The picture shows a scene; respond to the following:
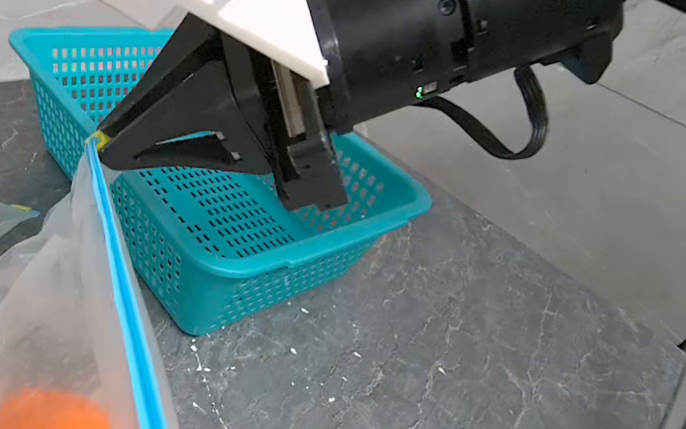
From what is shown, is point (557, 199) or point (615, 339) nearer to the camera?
point (615, 339)

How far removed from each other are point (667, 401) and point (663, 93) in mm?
313

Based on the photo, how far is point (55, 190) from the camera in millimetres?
465

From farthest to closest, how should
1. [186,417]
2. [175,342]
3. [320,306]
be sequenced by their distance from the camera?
[320,306], [175,342], [186,417]

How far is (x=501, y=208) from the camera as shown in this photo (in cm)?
83.0

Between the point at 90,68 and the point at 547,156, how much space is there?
0.58 m

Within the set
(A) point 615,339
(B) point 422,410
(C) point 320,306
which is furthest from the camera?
(A) point 615,339

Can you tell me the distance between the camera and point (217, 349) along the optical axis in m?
0.41

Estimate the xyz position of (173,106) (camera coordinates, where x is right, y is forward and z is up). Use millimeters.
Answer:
(-69, 210, 41)

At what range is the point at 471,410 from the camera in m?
0.48

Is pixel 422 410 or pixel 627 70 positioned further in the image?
pixel 627 70

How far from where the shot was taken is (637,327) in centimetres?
70.4

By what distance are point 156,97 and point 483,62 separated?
0.13 meters

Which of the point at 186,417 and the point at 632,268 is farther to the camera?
the point at 632,268

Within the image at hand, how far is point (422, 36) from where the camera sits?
215 millimetres

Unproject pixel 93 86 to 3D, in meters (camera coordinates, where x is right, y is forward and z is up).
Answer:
(-0.270, 0.541, 0.131)

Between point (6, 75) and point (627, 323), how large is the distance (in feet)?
2.58

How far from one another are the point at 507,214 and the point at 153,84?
0.68m

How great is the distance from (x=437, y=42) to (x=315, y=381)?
28.4 centimetres

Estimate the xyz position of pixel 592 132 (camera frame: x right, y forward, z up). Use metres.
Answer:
(0.281, 0.757, 0.089)

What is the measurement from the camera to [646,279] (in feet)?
2.50

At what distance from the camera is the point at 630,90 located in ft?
2.39

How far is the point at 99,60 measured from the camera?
536 millimetres
